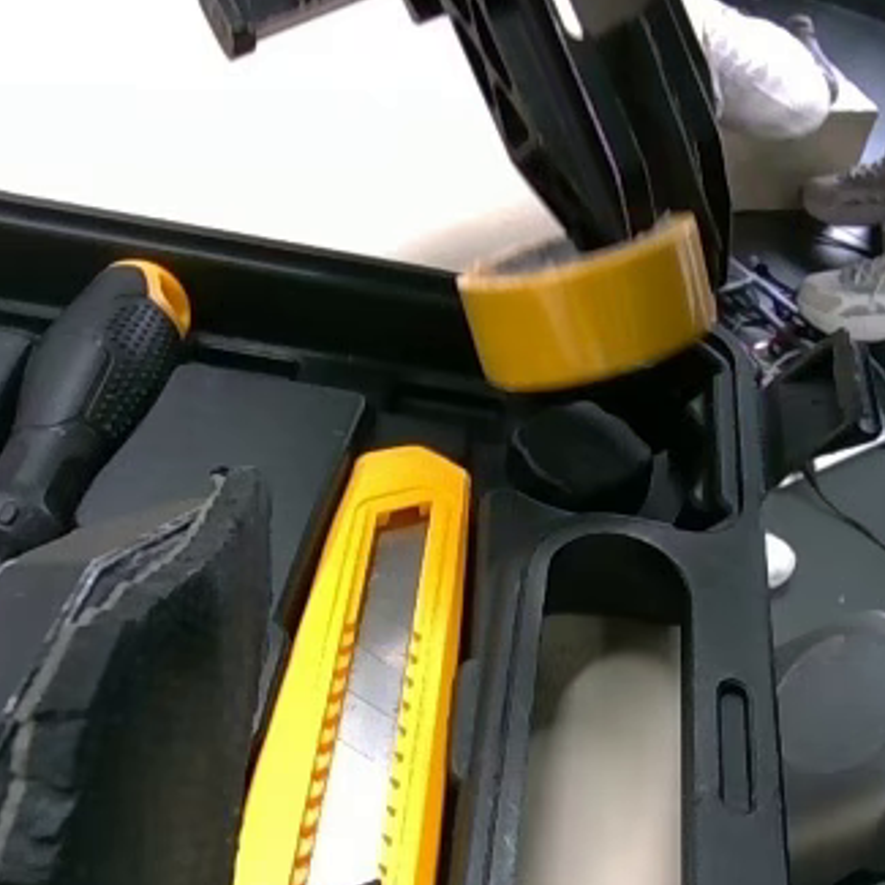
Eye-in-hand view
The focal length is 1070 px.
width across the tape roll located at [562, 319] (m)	0.022
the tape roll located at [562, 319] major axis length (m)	0.043
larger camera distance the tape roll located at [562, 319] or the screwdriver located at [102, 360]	screwdriver
